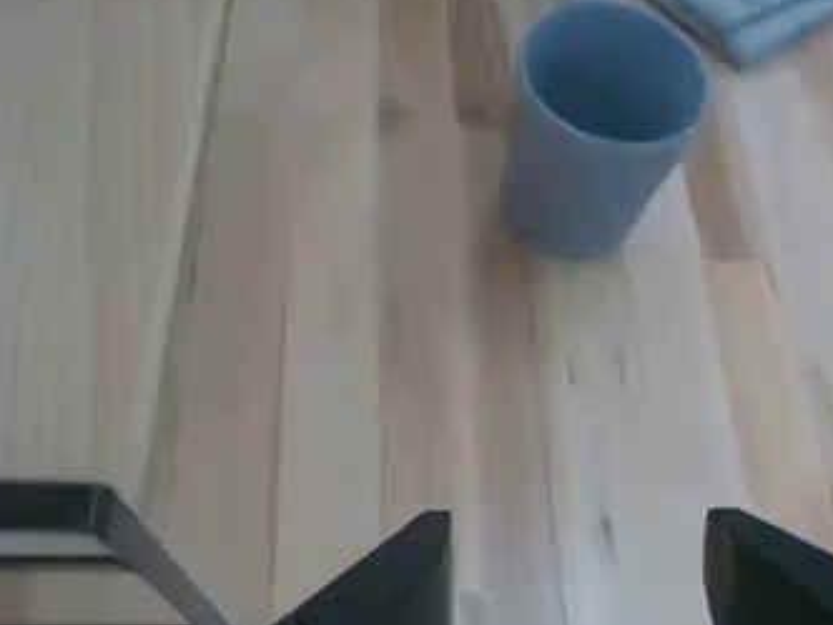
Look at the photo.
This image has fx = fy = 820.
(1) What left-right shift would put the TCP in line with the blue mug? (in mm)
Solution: Best guess: 41 mm to the right.
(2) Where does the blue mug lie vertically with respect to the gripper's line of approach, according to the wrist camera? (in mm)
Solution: It's 67 mm up.
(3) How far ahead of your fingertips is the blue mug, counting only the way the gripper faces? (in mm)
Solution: It's 335 mm.
